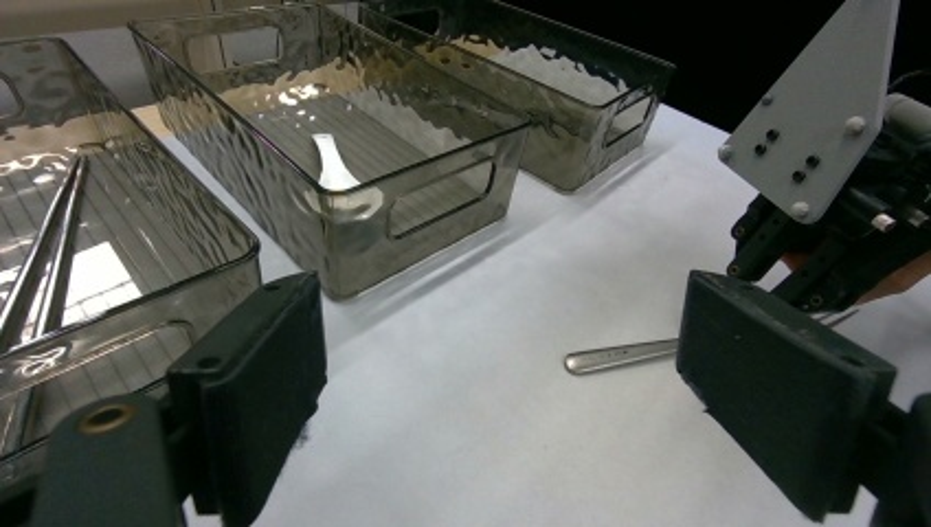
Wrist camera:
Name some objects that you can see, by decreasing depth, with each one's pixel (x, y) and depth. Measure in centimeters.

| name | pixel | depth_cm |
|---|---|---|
| clear gray plastic bin | [589, 99] | 49.3 |
| clear gray plastic bin | [363, 159] | 38.1 |
| clear gray plastic bin | [154, 260] | 27.3 |
| metal chopsticks | [49, 258] | 26.1 |

